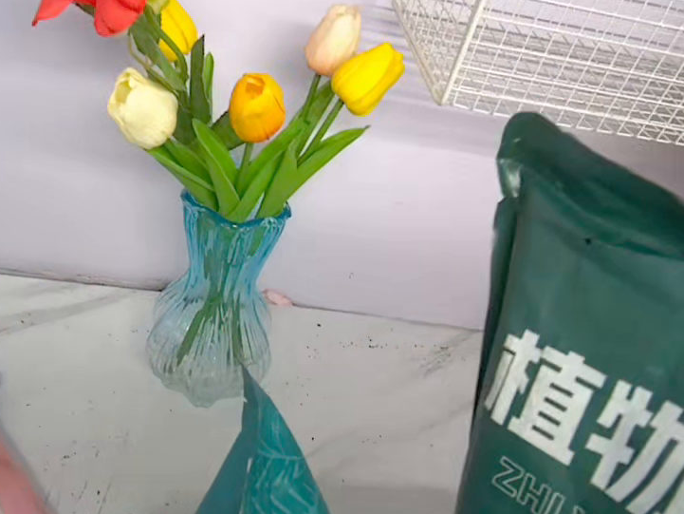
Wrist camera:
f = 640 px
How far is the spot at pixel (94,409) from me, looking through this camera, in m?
The depth is 0.524 m.
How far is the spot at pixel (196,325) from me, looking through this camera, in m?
The depth is 0.517 m.
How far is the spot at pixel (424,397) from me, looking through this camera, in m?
The depth is 0.645 m.
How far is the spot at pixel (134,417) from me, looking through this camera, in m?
The depth is 0.531 m.
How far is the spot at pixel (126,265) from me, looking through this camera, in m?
The depth is 0.624 m.
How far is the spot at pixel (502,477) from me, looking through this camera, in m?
The depth is 0.197 m.
